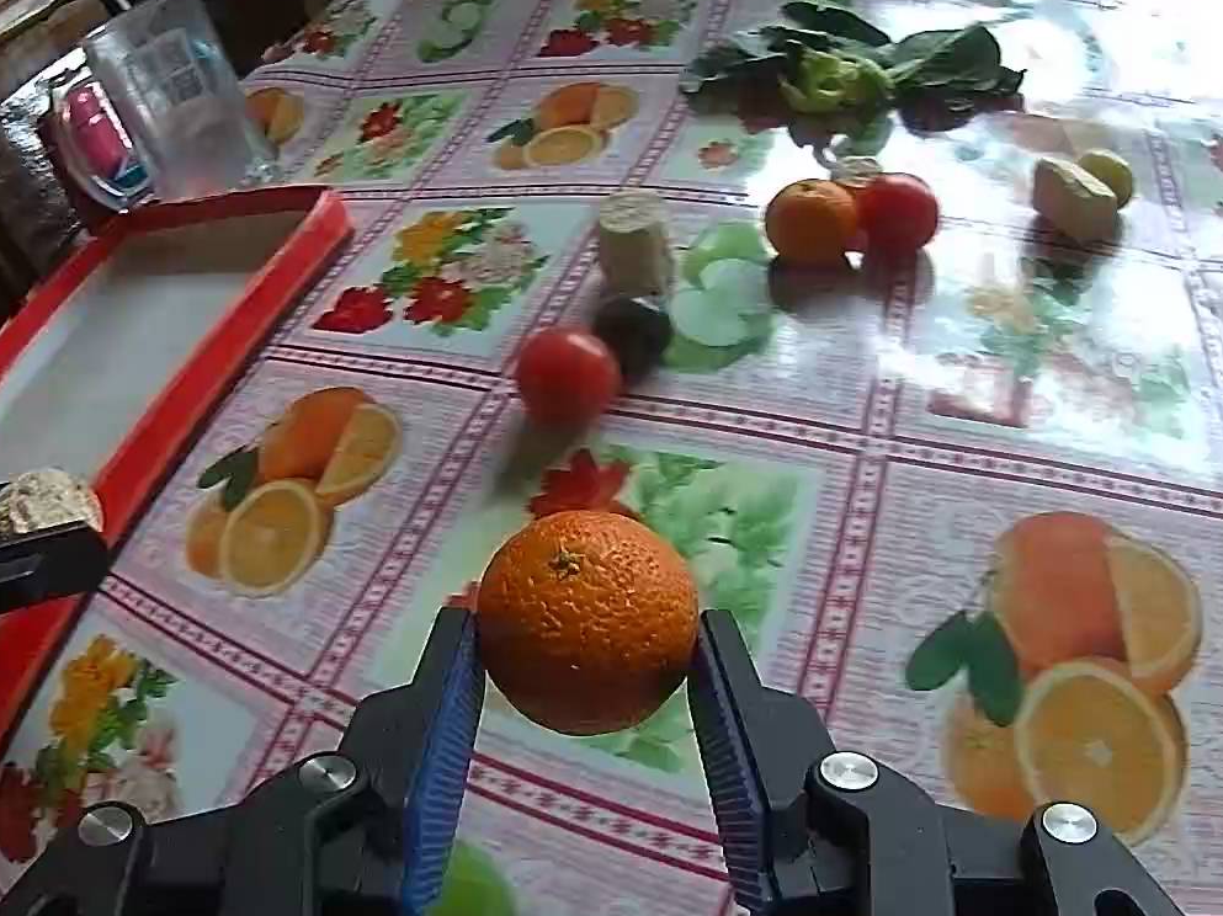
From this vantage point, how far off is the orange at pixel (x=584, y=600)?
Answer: 4.3 in.
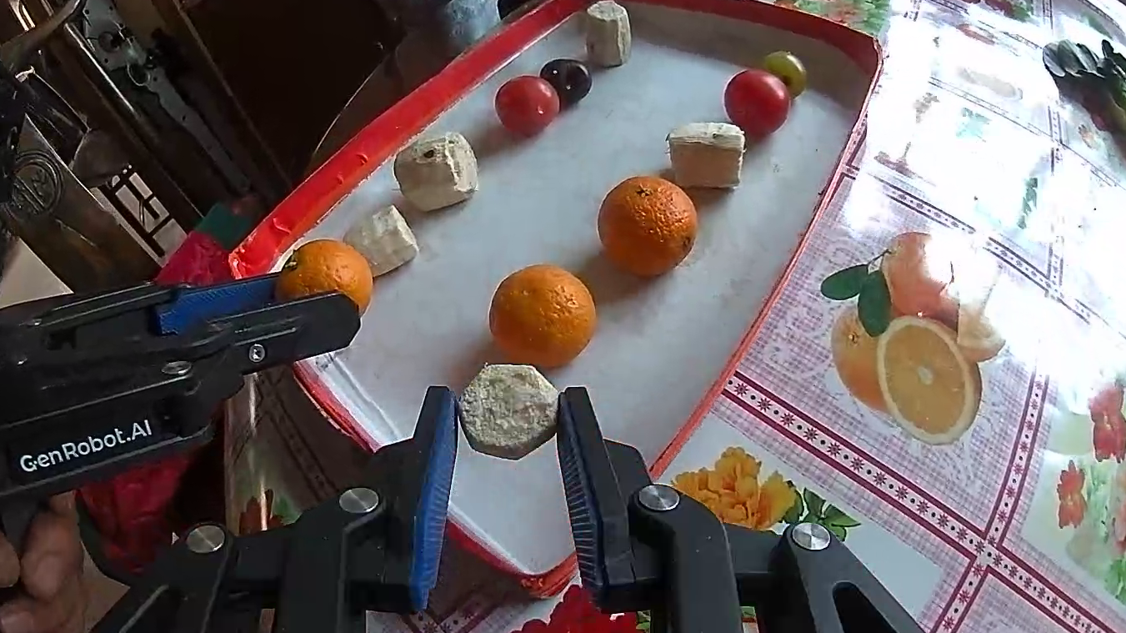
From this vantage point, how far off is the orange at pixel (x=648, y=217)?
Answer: 6.7 in.
